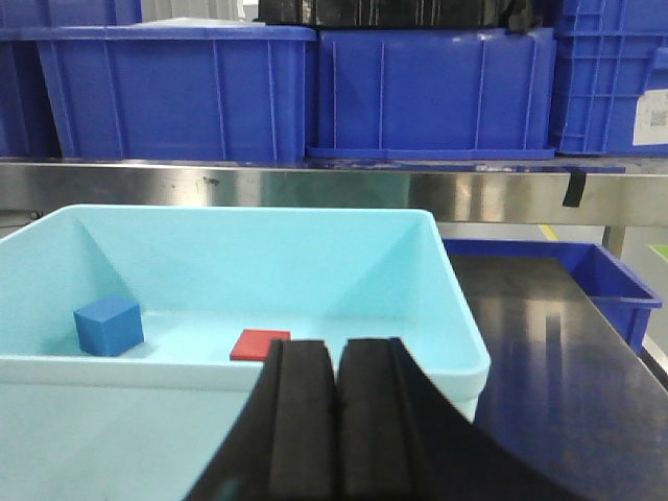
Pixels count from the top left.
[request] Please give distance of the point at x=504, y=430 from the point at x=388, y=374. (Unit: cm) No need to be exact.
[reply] 28 centimeters.
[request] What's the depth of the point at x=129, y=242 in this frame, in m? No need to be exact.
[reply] 0.44 meters.
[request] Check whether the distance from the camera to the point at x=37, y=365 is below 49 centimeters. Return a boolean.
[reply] True
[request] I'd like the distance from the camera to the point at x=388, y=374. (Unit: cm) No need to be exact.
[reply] 10 centimeters.
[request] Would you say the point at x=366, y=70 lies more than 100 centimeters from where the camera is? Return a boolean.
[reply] False
